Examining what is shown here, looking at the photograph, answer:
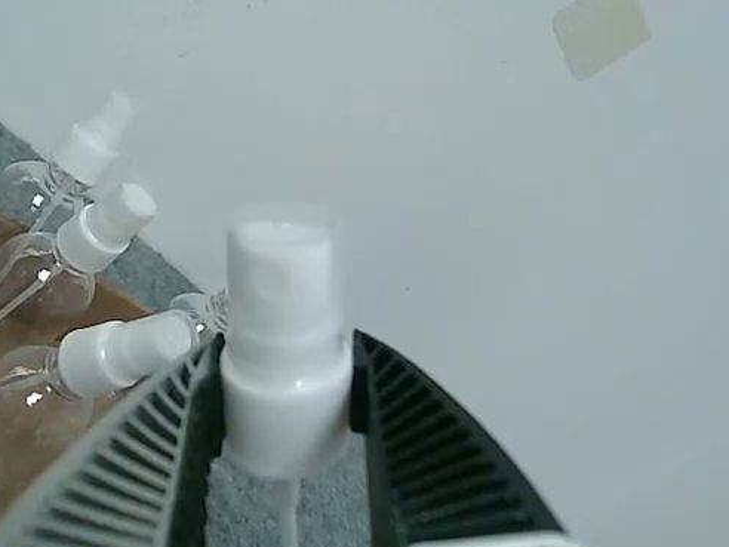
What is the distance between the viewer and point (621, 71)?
481 millimetres

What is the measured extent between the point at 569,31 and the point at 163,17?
0.270 metres

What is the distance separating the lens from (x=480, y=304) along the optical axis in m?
0.594

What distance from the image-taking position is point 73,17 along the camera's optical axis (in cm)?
42.8

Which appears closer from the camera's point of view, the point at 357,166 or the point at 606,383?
the point at 357,166

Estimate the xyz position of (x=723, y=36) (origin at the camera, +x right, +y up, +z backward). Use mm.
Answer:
(243, 161, -472)

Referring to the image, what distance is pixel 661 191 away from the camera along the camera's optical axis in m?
0.542

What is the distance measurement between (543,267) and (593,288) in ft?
0.173

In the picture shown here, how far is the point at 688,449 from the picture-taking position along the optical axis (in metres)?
0.705

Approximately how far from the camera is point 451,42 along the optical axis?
0.453m

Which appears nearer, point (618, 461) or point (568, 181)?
point (568, 181)

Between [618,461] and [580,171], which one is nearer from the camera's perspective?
[580,171]

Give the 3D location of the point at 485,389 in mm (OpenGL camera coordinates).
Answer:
(117, -112, -657)

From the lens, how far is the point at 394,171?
1.663 ft

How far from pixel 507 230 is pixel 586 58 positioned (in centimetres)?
14.0

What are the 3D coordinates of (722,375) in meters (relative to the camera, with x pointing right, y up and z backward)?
(0.337, -0.096, -0.653)

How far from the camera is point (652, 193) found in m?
0.542

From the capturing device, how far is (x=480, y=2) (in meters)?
0.439

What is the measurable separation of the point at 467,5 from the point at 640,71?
0.452ft

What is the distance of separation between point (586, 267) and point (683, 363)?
15.8 centimetres

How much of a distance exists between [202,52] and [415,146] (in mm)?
164
